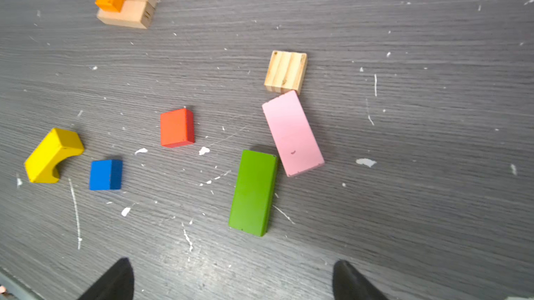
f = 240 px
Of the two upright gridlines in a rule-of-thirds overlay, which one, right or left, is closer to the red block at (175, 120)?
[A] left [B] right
A
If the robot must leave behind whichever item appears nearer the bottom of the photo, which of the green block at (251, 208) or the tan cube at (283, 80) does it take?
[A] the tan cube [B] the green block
A
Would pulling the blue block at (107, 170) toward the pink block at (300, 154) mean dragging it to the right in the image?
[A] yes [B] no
A
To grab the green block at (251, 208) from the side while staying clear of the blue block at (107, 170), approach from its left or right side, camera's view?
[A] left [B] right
B
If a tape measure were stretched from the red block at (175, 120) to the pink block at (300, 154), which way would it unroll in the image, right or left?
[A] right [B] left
A
